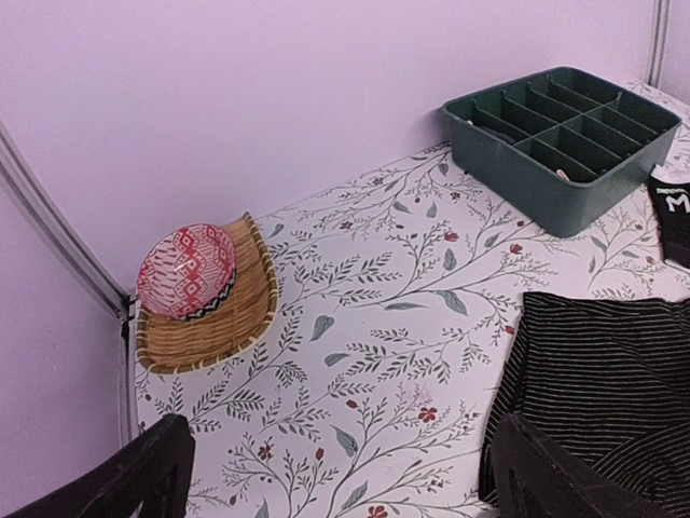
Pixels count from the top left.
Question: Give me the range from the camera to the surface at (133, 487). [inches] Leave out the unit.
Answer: 2.4

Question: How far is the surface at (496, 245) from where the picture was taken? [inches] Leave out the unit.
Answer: 14.8

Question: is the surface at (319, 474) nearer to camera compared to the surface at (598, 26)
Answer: yes

